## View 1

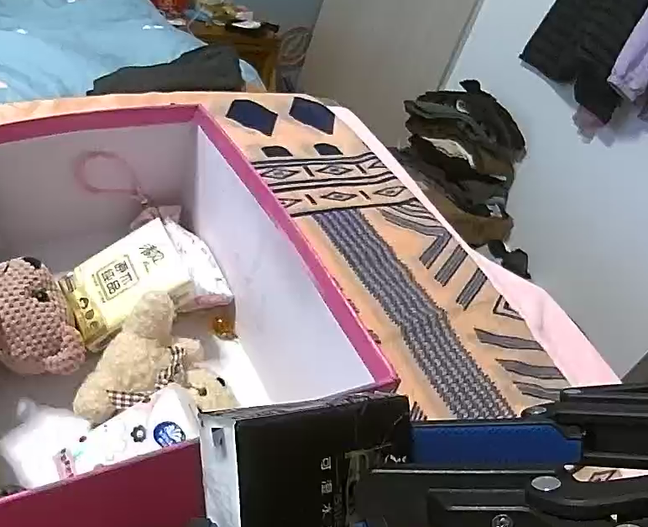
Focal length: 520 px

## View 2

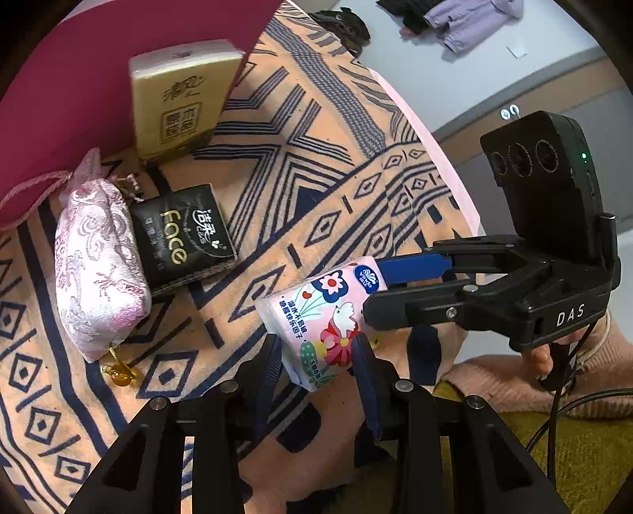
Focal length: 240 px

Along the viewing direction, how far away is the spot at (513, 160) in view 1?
approx. 1.64 m

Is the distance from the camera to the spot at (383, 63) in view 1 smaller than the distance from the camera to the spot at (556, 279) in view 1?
no

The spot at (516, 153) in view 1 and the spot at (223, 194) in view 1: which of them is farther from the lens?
the spot at (516, 153) in view 1

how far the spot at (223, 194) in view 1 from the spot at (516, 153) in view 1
approx. 1.48 m

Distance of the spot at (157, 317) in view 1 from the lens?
approx. 0.26 m

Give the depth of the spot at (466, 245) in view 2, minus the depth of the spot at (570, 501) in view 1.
0.06 m

